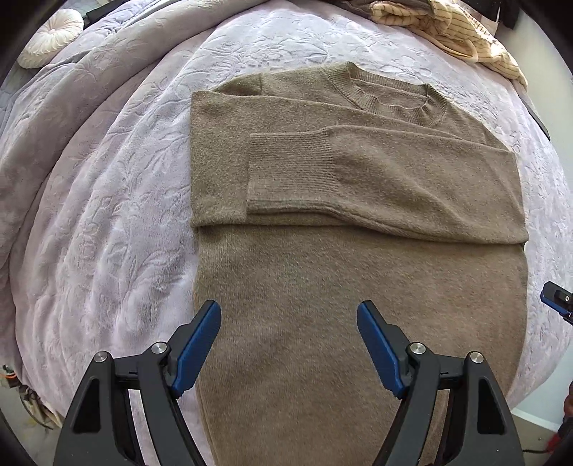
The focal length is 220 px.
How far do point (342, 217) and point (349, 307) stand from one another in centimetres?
7.8

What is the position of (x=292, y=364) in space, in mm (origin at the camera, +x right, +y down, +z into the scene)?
(5, 102, 171)

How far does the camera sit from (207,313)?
0.323ft

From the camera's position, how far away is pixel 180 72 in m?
0.23

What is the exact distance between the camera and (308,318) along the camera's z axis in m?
0.18

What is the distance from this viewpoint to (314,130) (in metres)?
0.21

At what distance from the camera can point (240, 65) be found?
0.23 m

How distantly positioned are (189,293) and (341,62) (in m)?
0.33

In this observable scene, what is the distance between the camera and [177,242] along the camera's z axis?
0.20 metres

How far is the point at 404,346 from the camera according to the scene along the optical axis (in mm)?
67

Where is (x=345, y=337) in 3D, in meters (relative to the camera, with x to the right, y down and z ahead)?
(0.051, 0.079, 0.176)

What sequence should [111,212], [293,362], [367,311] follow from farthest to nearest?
[111,212]
[293,362]
[367,311]

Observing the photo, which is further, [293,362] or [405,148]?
[405,148]

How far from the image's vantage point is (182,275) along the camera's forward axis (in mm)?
192

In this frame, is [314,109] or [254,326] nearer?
[254,326]

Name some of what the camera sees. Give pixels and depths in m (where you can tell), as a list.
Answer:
- round white cushion (49, 37)
- blanket (118, 200): 0.201 m
- sweater (351, 280): 0.186 m

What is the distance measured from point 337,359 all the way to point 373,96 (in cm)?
29.6

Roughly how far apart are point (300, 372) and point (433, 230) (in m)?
0.18
